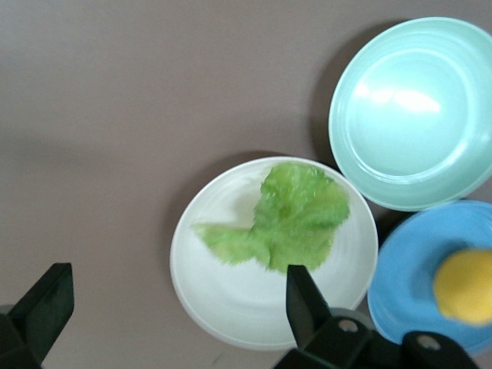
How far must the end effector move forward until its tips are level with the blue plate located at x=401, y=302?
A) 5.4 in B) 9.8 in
B)
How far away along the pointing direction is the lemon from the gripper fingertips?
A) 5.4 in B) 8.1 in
B)
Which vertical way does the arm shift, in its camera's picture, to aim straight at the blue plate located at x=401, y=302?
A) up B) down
B)
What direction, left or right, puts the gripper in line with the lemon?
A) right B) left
A)
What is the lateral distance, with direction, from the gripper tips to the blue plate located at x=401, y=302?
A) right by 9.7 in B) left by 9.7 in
A)
